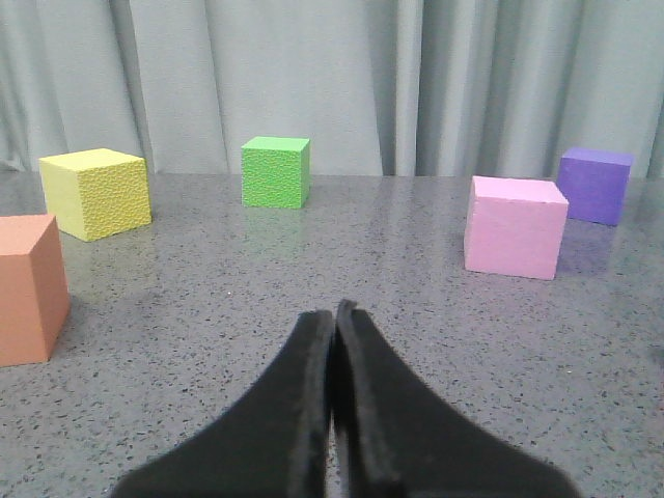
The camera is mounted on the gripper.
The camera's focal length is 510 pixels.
the yellow cube at (x=95, y=189) width estimate ... 3.3 inches
the orange cube at (x=33, y=282) z-depth ... 9.9 inches
which nearer the green cube at (x=275, y=163) vs the yellow cube at (x=95, y=189) ... The yellow cube
